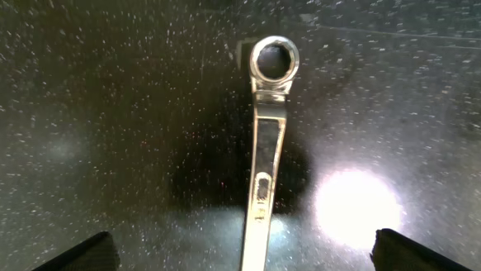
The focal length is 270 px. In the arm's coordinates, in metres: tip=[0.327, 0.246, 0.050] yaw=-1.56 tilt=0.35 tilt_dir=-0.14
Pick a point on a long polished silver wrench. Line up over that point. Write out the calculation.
Long polished silver wrench: pixel (261, 190)
Going straight down, the gripper lands at: (239, 208)
Error right in the image ≈ 0.010 m
Error up in the image ≈ 0.012 m
Image right, in the arm's axes = (cos(yaw), sin(yaw)) = (cos(-1.56), sin(-1.56)) = (0.011, -1.000)
Image up, in the arm's axes = (-sin(yaw), cos(yaw)) = (1.000, 0.011)
Move = error right × image right + error up × image up = 0.010 × (0.011, -1.000) + 0.012 × (1.000, 0.011) = (0.012, -0.010) m
Goal = tip + move = (0.327, 0.246) + (0.012, -0.010) = (0.339, 0.236) m
Distance to move = √(0.012² + (-0.010)²) = 0.016 m
Lined up before the move (within 0.02 m)? 0.016 < 0.02, so yes
